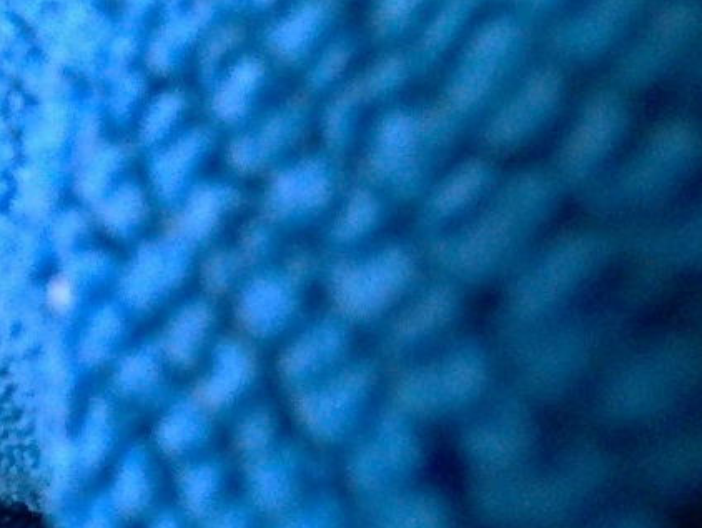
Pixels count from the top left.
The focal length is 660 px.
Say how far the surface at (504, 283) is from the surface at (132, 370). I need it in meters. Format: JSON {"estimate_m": 0.012}
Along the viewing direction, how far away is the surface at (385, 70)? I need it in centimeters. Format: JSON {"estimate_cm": 2.1}
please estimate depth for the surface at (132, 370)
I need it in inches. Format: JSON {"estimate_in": 0.8}
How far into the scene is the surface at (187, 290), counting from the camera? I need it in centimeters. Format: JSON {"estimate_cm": 2.2}
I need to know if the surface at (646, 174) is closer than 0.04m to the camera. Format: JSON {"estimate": true}
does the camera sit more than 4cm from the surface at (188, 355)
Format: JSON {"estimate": false}
